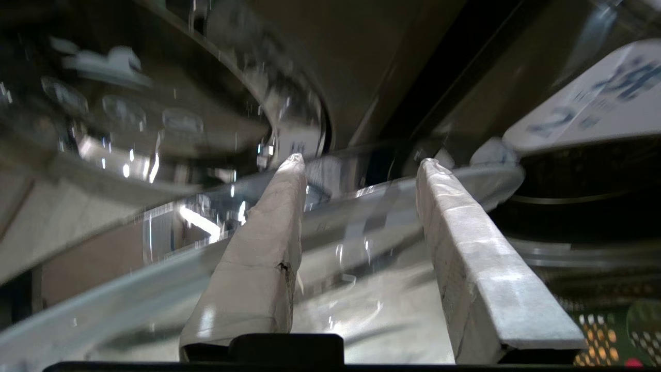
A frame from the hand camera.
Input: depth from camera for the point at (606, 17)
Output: ~22.2 cm
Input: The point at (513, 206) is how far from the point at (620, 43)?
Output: ~57.0 cm
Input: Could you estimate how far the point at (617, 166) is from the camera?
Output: ~69.9 cm
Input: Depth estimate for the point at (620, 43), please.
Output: ~23.3 cm
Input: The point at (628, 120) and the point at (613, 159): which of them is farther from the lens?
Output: The point at (613, 159)
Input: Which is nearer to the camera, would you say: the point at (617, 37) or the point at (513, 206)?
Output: The point at (617, 37)
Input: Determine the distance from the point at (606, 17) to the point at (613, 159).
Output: ~64.8 cm
